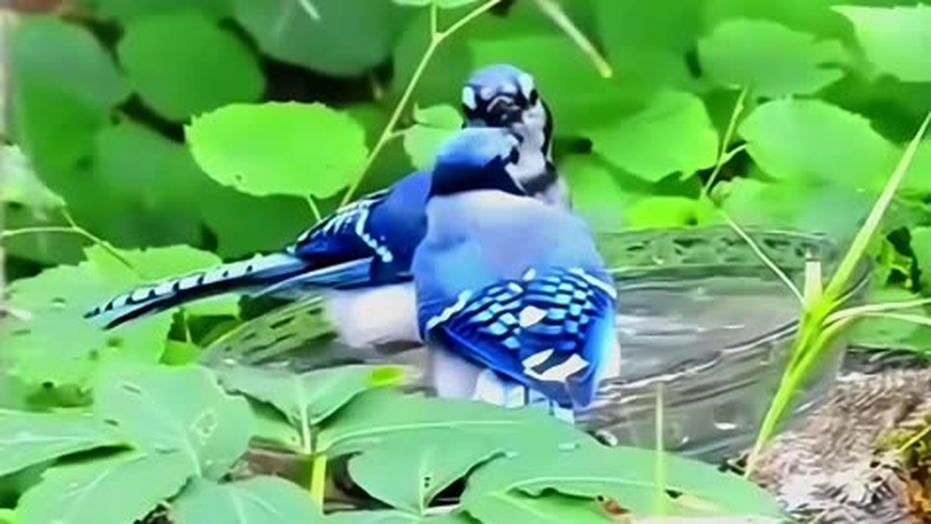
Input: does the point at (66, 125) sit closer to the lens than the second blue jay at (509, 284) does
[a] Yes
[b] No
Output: b
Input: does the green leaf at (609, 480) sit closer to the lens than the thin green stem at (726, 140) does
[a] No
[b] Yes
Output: b
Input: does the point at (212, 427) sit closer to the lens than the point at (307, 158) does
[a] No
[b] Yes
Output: b
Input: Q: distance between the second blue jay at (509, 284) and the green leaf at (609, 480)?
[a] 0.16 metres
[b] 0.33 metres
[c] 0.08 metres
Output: a
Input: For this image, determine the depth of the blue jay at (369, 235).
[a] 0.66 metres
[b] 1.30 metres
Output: b
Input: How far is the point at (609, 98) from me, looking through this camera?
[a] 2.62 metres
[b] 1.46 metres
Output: b
